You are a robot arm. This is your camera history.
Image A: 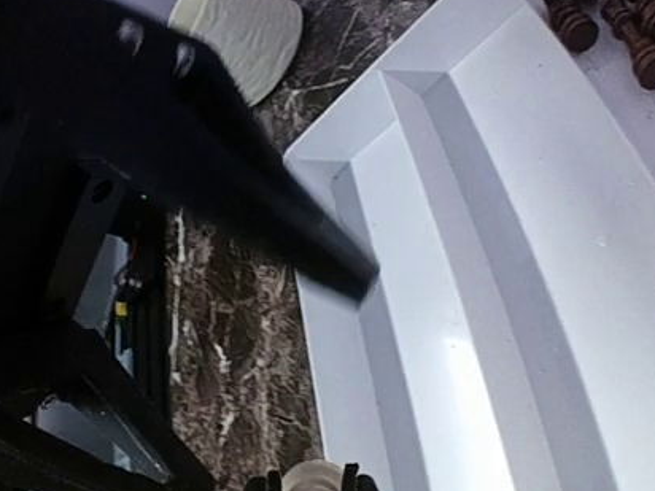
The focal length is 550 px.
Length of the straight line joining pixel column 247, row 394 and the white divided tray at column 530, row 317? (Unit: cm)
I get 20.3 centimeters.

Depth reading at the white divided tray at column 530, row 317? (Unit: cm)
20.4 centimeters or so.

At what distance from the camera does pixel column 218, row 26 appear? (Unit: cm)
Approximately 37.1 centimeters.

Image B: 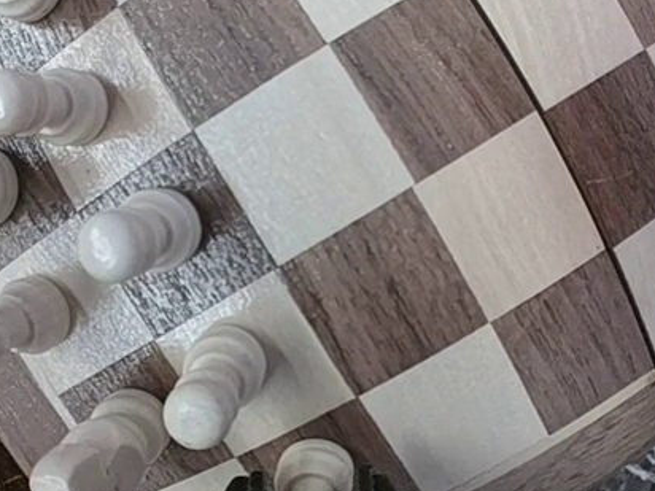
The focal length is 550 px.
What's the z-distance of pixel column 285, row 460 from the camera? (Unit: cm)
It's about 10.5 centimeters away.

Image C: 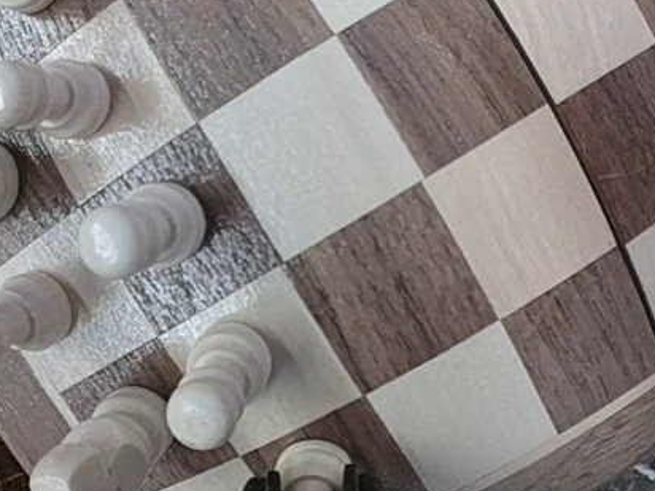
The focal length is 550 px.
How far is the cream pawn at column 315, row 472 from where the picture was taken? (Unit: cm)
I'd estimate 9.3 centimeters.

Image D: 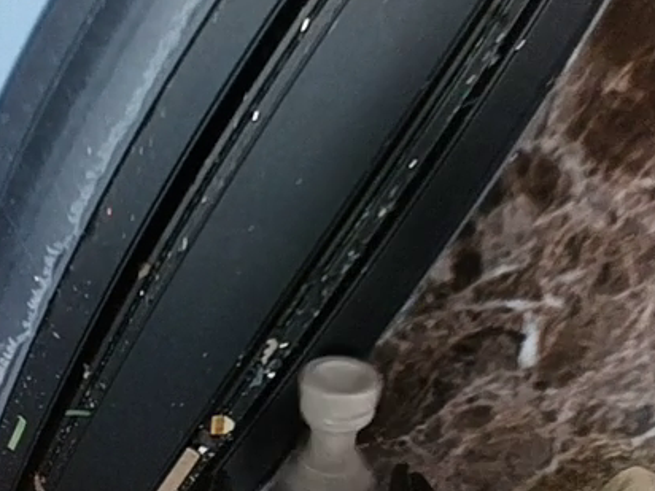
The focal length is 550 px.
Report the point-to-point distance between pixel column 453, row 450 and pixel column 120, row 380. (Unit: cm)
The distance is about 7.2 centimeters.

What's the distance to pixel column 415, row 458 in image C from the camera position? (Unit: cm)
Approximately 10.6 centimeters.

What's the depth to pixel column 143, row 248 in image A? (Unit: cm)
Roughly 53.0 centimeters from the viewpoint.

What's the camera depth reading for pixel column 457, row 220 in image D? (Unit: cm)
It's about 9.7 centimeters away.

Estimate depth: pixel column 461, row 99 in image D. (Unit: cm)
Roughly 9.4 centimeters from the viewpoint.

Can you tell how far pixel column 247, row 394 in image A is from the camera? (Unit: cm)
Estimated at 34.3 centimeters.

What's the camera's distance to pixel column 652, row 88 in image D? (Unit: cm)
9.0 centimeters or so.

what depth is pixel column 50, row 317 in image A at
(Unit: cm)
It's 14.5 centimeters away.

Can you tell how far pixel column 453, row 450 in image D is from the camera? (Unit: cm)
Somewhere near 10.8 centimeters.

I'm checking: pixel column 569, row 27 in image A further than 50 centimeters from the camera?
no

